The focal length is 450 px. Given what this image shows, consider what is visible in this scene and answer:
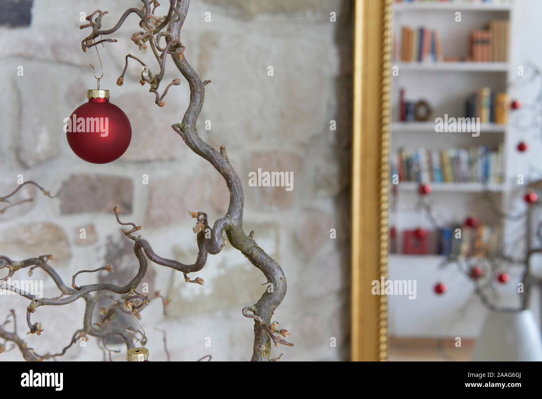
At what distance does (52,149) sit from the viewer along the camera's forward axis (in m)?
0.71

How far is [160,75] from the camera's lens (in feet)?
1.22

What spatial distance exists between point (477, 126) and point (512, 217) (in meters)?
0.21

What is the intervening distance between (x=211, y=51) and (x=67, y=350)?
57 centimetres

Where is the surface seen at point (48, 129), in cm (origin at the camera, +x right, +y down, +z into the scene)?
(-34, -11, 70)

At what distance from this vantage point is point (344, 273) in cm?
96

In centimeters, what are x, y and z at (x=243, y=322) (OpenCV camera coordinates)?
(-5, 24, 88)

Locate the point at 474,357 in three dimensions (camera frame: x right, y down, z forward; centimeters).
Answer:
(42, 32, 93)

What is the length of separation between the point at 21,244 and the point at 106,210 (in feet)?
0.44

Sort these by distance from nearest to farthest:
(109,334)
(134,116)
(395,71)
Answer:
(109,334)
(134,116)
(395,71)

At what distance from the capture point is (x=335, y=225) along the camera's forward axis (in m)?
0.95

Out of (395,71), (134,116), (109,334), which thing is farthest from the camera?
(395,71)

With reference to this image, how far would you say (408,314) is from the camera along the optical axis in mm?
955

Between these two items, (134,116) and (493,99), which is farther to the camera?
(493,99)

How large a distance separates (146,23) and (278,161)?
1.76 feet

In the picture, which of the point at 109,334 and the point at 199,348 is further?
the point at 199,348

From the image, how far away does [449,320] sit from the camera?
98 cm

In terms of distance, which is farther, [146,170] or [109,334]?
[146,170]

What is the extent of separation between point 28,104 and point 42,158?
8cm

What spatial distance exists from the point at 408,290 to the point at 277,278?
23.9 inches

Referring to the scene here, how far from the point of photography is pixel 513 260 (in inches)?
37.6

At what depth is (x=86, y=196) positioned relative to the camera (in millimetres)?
742

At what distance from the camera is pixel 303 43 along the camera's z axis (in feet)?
2.91
